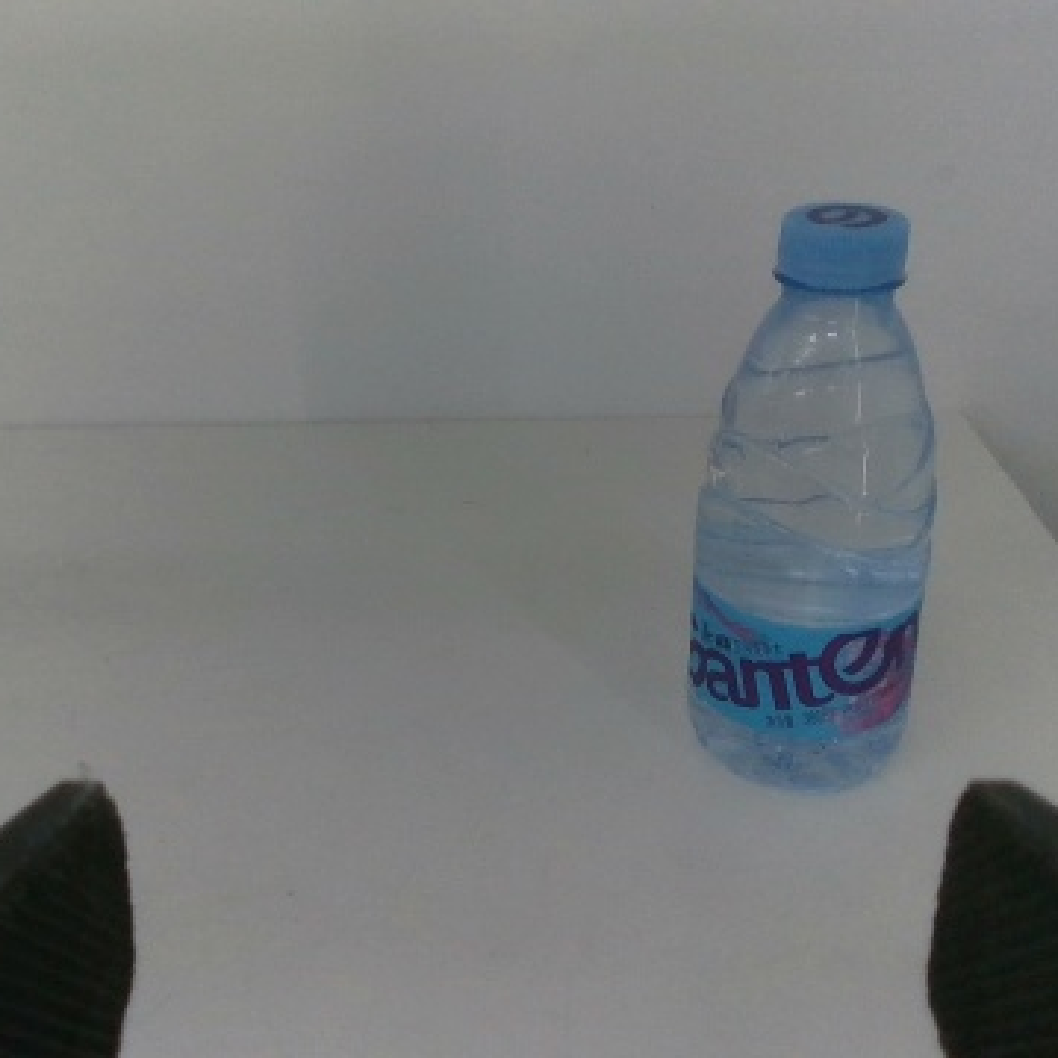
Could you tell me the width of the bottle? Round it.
approx. 6 centimetres
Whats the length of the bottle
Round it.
approx. 17 centimetres
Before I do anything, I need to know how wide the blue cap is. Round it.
approx. 3 centimetres
